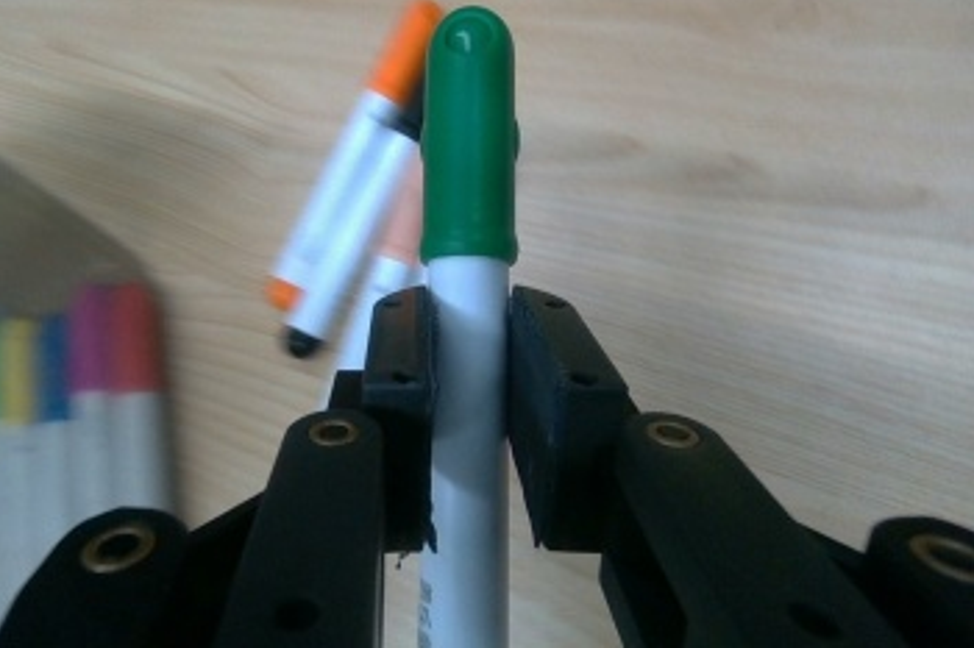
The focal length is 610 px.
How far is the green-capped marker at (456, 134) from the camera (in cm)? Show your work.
True size ≈ 1.5 cm
Endpoints: (421, 134), (516, 136)
Size in the image = √((516 - 421)² + (136 - 134)²) = 95 px
Distance from the camera = focal length × true size / size in the image = 610 × 1.5 / 95 = 9.6 cm
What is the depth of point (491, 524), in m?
0.093
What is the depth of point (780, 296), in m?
0.184
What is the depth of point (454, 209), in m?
0.093
